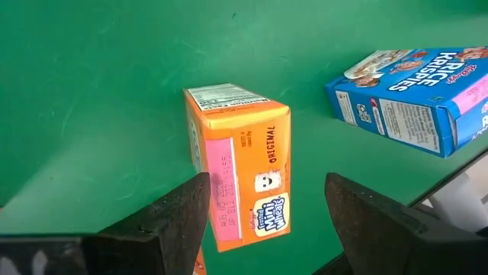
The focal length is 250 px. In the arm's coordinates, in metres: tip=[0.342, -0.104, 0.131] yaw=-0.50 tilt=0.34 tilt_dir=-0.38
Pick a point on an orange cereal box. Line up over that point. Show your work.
Orange cereal box: pixel (238, 163)
Spot straight below the gripper: (260, 173)
Offset right in the image ≈ -0.011 m
Offset up in the image ≈ 0.006 m
Image right, in the arm's axes = (cos(yaw), sin(yaw)) = (cos(-0.50), sin(-0.50)) = (0.878, -0.479)
Image up, in the arm's axes = (-sin(yaw), cos(yaw)) = (0.479, 0.878)
Move = offset right · image right + offset up · image up = -0.011 · (0.878, -0.479) + 0.006 · (0.479, 0.878) = (-0.007, 0.011) m
Goal = tip + move = (0.342, -0.104) + (-0.007, 0.011) = (0.335, -0.093) m
Distance to move = √((-0.007)² + 0.011²) = 0.013 m
Lined up before moving (within 0.02 m)? 0.013 < 0.02, so yes
